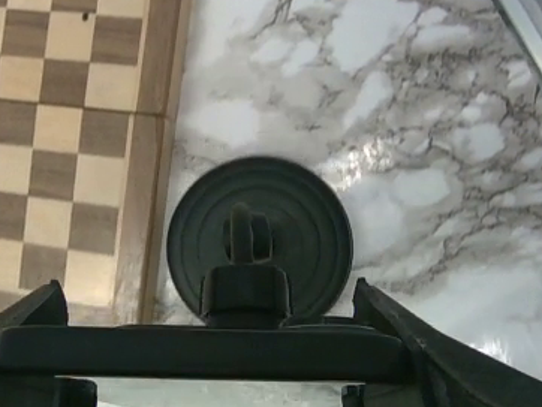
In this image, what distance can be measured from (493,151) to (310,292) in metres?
0.137

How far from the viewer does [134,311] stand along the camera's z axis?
35.4 cm

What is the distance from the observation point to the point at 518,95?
1.171ft

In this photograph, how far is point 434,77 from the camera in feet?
1.188

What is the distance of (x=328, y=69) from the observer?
369 mm

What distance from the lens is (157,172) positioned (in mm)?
356

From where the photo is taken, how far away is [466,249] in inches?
14.11

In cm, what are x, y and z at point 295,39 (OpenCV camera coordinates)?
(1.5, -10.2, 37.2)

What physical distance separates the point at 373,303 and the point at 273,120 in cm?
25.6

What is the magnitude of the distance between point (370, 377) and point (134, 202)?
278 mm

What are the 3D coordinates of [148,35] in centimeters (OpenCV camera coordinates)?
(-7.4, -10.2, 35.5)

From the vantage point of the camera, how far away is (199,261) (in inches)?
14.17

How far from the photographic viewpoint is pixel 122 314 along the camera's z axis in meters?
0.355

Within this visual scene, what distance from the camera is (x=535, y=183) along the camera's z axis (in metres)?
0.355

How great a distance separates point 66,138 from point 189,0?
116 mm

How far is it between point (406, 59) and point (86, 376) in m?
0.313

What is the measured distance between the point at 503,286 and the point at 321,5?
0.203m

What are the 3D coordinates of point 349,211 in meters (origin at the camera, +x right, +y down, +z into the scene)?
(0.048, 0.005, 0.366)
